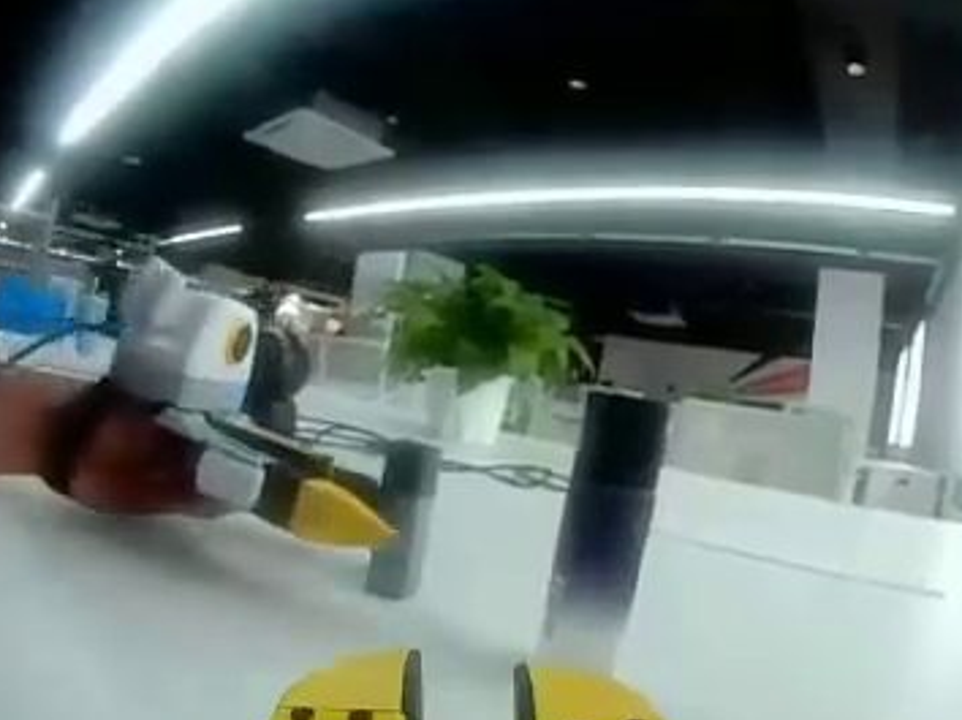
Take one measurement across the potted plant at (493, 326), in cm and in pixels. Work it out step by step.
True span ~ 25.1 cm
Endpoints: (422, 376), (538, 296)
Span in pixels = sqrt((538 - 422)**2 + (376 - 296)**2) = 141 px
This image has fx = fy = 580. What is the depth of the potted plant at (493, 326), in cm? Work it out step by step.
Distance from the camera = focal length * true span / span in pixels = 580 * 25.1 / 141 = 103.2 cm
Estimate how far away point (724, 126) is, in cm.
299.8
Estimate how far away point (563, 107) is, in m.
3.218
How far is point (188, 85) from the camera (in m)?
3.206
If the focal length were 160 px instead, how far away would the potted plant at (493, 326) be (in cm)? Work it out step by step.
Distance from the camera = focal length * true span / span in pixels = 160 * 25.1 / 141 = 28.5 cm
